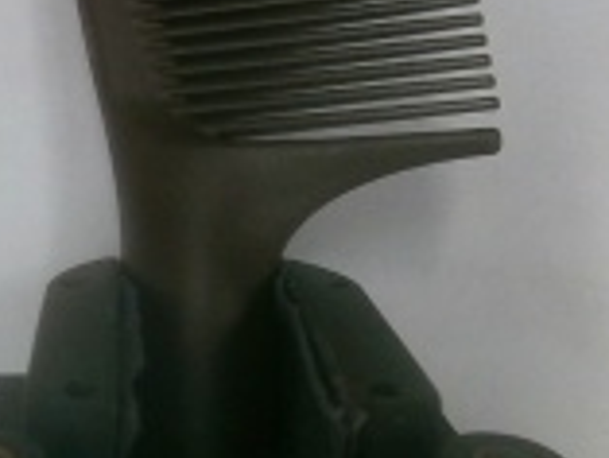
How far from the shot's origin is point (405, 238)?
12.4cm

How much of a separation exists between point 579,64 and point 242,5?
64 mm

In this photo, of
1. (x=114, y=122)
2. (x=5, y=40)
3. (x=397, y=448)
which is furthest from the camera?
(x=5, y=40)

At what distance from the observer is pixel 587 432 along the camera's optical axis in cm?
12.5

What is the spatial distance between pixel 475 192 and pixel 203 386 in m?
0.06

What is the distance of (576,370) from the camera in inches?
4.98

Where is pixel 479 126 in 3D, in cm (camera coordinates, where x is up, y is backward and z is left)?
(1.1, -10.3, -1.9)

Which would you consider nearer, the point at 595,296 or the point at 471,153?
the point at 471,153

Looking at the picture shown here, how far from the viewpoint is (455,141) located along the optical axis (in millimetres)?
98

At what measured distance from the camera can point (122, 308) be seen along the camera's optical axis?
0.278ft

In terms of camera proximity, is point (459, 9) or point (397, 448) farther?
point (459, 9)

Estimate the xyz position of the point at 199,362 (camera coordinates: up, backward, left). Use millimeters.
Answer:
(-14, -86, 11)

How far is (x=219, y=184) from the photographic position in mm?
88

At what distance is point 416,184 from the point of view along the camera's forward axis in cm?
12.6

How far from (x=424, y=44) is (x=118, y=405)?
2.15 inches

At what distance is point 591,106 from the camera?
0.14m

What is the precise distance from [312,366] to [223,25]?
0.125ft

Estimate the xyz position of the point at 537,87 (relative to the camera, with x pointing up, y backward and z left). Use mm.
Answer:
(20, -134, -33)

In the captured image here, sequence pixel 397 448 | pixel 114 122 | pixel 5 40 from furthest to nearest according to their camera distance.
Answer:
pixel 5 40 → pixel 114 122 → pixel 397 448

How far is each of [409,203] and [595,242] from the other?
27mm

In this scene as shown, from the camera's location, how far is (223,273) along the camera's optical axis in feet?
0.29
